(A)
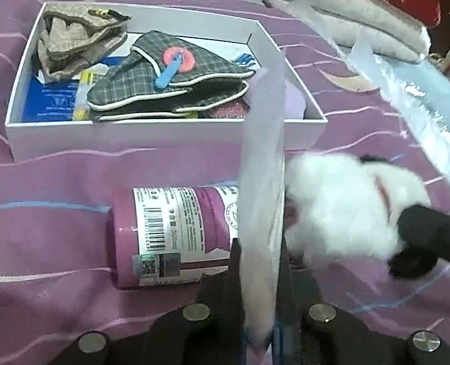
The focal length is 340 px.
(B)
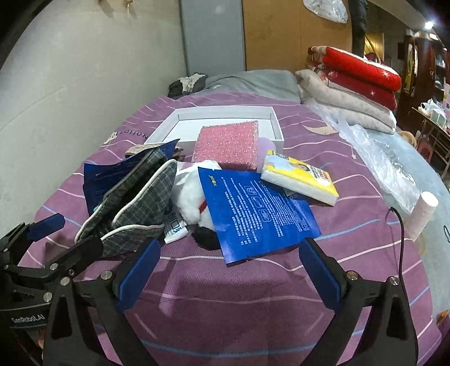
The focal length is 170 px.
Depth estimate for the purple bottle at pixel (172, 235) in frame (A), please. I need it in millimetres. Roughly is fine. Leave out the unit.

164

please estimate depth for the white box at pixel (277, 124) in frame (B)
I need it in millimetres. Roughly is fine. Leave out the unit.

331

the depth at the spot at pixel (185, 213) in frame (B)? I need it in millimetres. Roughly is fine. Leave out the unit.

170

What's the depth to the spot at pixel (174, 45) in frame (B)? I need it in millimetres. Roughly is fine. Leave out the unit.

804

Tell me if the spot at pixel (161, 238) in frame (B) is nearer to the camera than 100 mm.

No.

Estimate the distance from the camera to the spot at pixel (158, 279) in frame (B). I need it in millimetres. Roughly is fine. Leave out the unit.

139

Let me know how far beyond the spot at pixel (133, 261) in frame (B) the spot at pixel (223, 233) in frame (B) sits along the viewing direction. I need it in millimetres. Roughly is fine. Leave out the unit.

61

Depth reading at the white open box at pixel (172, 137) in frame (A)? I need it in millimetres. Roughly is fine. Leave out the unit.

245

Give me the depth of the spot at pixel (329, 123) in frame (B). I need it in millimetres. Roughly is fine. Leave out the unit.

411

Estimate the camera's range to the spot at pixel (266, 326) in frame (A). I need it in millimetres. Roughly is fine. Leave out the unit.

86

